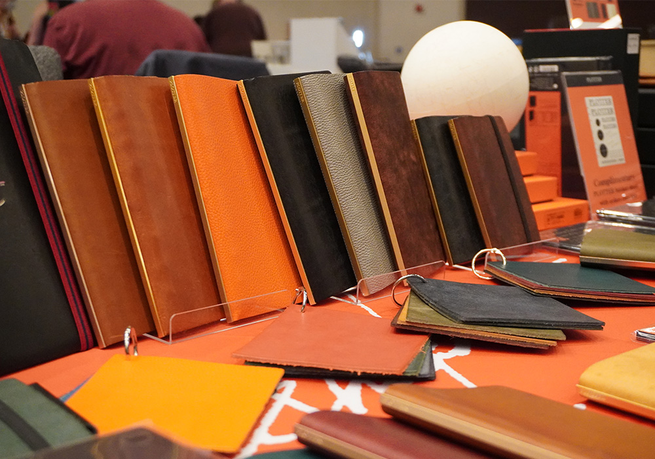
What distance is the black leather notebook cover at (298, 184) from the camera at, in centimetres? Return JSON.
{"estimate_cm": 70.0}
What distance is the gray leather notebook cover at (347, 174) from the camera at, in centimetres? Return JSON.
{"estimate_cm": 71.9}
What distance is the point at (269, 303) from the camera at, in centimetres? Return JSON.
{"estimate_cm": 67.0}
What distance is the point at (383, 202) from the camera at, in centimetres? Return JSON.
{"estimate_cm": 72.7}
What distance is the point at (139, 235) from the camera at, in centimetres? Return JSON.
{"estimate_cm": 61.8}
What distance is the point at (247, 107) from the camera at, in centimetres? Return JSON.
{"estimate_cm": 68.7}
